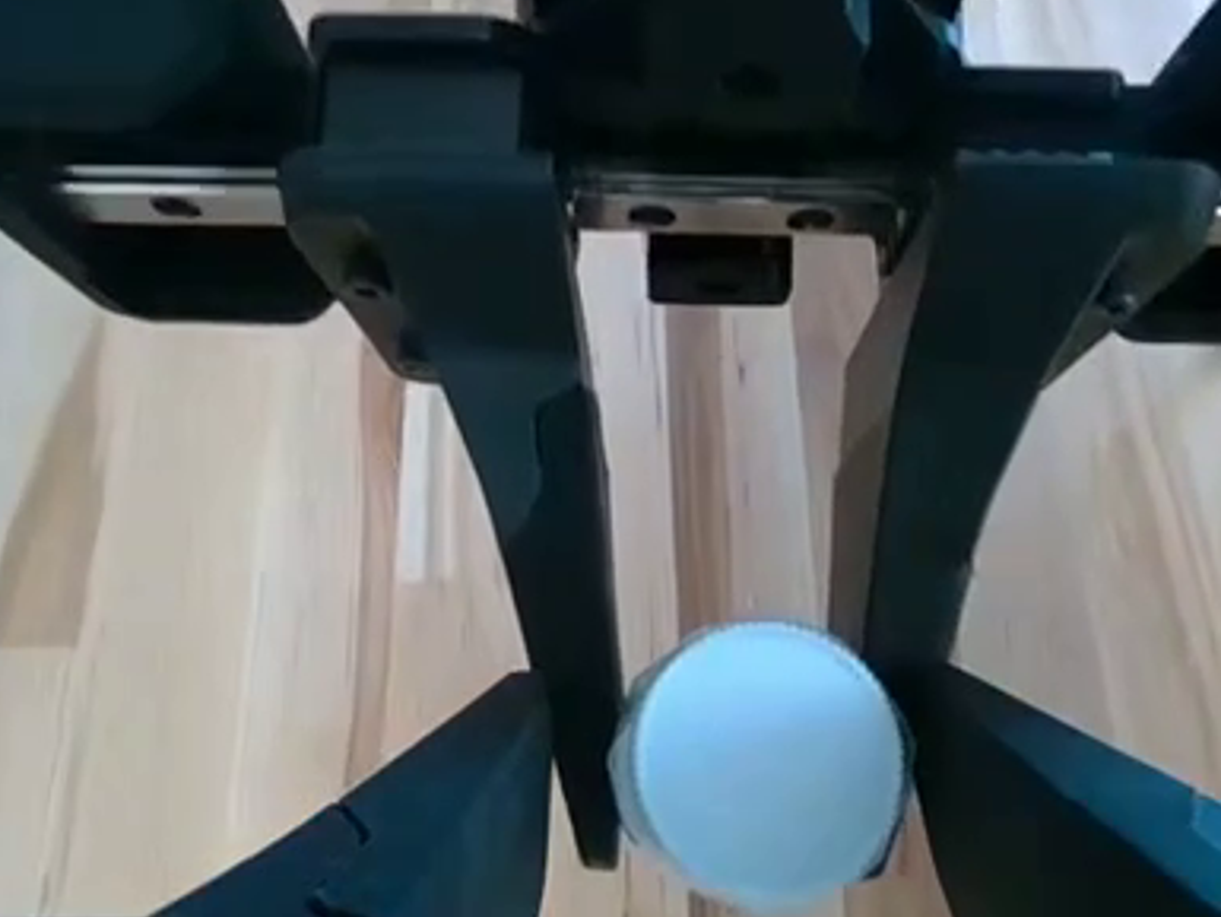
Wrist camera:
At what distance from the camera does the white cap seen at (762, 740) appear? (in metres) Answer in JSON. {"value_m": 0.090}
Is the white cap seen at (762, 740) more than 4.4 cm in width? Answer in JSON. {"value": false}
